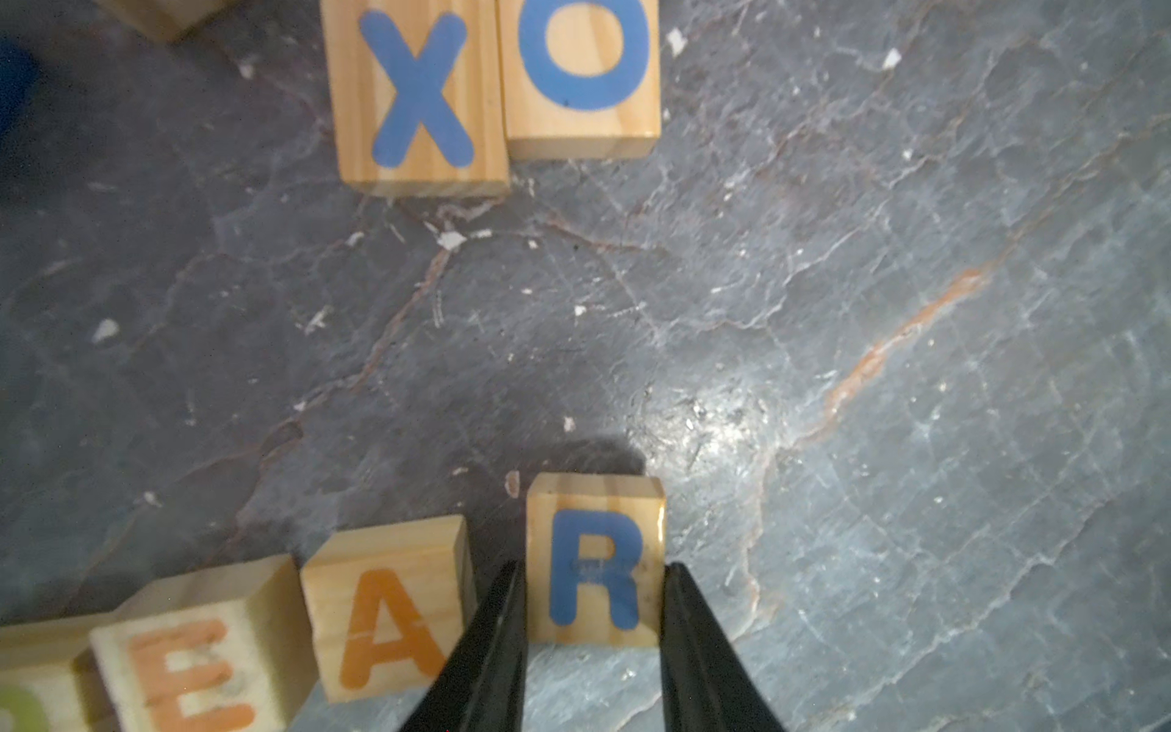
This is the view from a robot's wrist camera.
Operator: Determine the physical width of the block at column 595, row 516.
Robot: Approx. 29 mm.
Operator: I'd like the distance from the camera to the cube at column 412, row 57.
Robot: Approx. 72 mm.
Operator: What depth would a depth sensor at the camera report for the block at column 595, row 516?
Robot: Approx. 87 mm.
